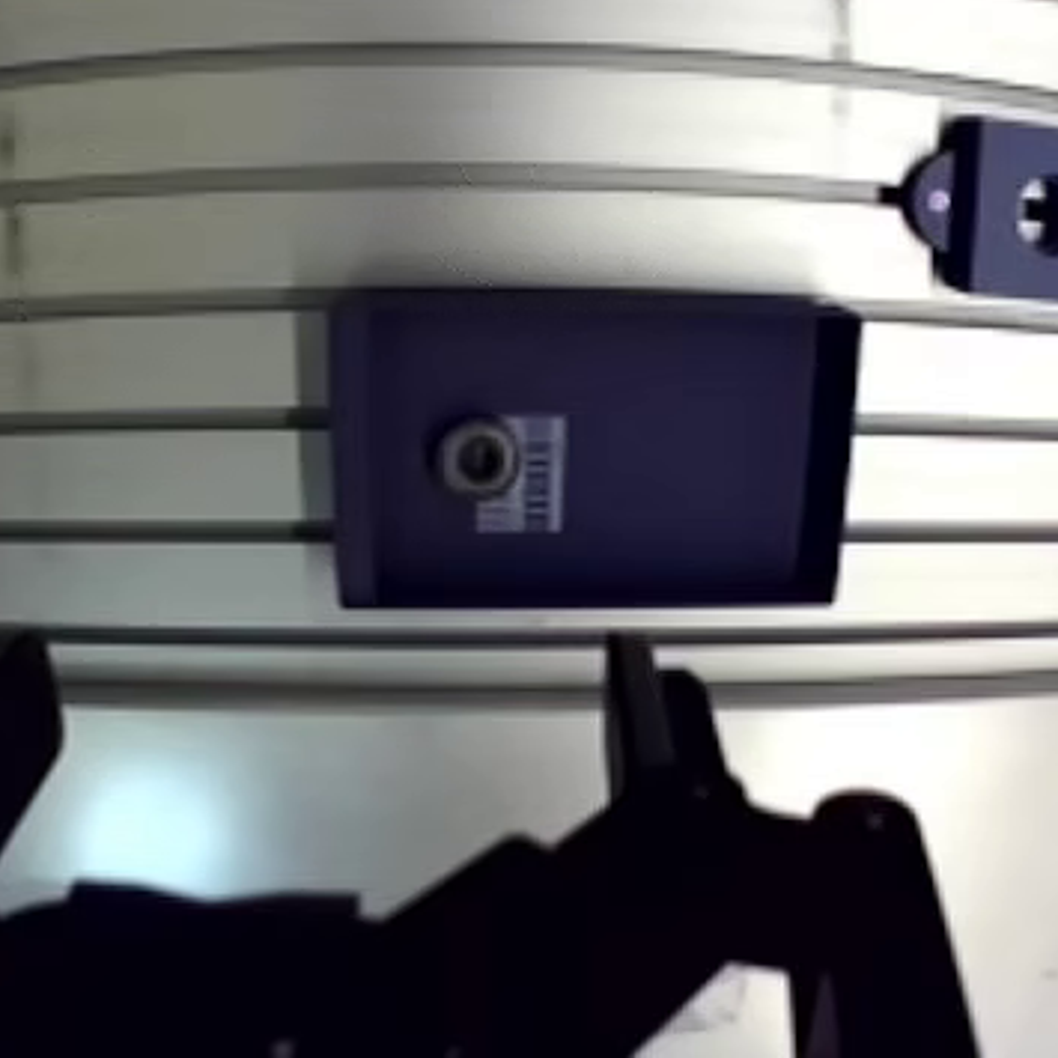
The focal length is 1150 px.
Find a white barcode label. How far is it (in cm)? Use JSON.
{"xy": [529, 511], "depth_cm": 48.1}
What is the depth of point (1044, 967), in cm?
58.5
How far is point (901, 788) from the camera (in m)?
0.535
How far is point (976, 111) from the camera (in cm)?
43.7
